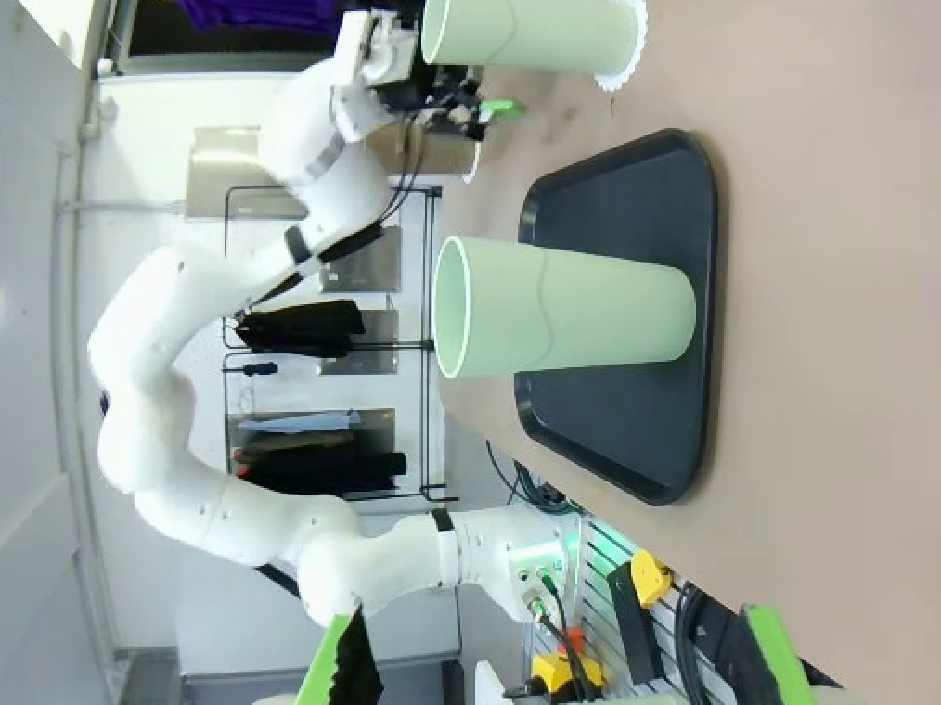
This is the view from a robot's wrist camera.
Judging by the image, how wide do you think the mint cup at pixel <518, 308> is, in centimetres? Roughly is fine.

7 centimetres

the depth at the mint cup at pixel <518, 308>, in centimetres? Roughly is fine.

37 centimetres

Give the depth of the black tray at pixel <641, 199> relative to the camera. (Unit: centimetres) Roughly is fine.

48 centimetres

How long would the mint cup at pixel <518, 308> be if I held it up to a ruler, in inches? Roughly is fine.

7 inches

